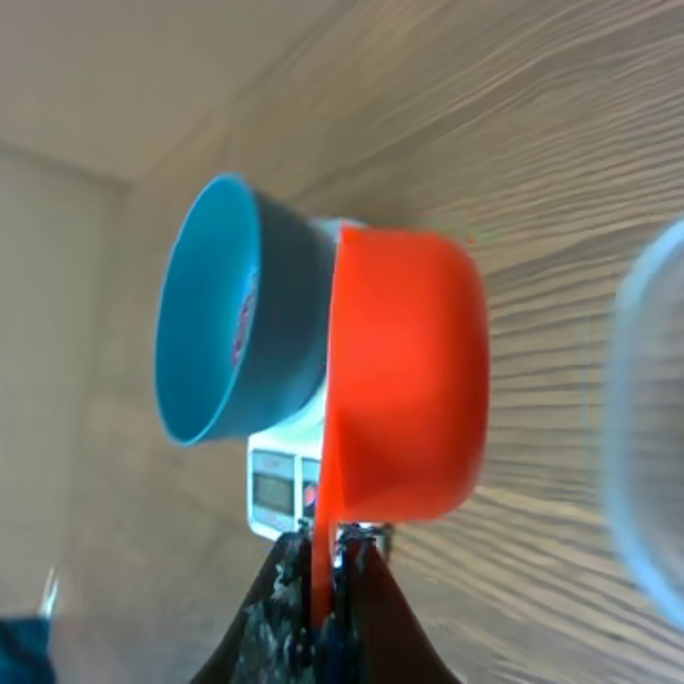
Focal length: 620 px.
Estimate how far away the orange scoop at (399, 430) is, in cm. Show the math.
True size ≈ 2.9 cm
Edges: (325, 425), (483, 437)
Apparent size = sqrt((483 - 325)^2 + (437 - 425)^2) = 158 px
Depth = focal length * true size / apparent size = 620 * 2.9 / 158 = 11.4 cm
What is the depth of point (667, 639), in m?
0.220
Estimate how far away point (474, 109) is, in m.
0.360
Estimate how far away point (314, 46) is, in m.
0.561
